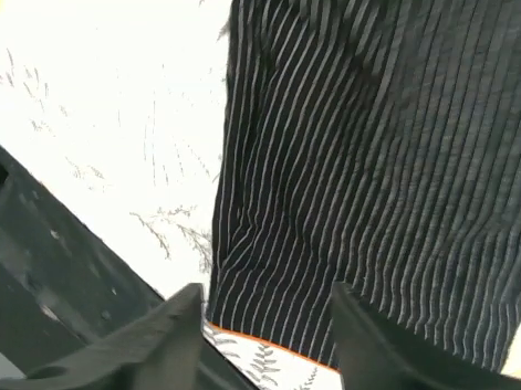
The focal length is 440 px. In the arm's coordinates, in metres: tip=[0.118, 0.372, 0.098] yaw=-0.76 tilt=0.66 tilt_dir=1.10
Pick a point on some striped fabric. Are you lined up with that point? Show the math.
Striped fabric: at (421, 112)
Where the gripper would land if it went straight down: (300, 241)
Offset right in the picture ≈ 0.053 m
Offset up in the picture ≈ 0.062 m
Picture right, in the arm's axes = (cos(yaw), sin(yaw)) = (cos(-0.76), sin(-0.76)) = (0.725, -0.689)
Picture up, in the arm's axes = (-sin(yaw), cos(yaw)) = (0.689, 0.725)
Move = offset right · picture right + offset up · picture up = 0.053 · (0.725, -0.689) + 0.062 · (0.689, 0.725) = (0.081, 0.008) m
Target = tip + move = (0.118, 0.372) + (0.081, 0.008) = (0.199, 0.380) m
Distance to move = √(0.081² + 0.008²) = 0.081 m
Lined up (within 0.02 m)? 0.081 ≥ 0.02, so no
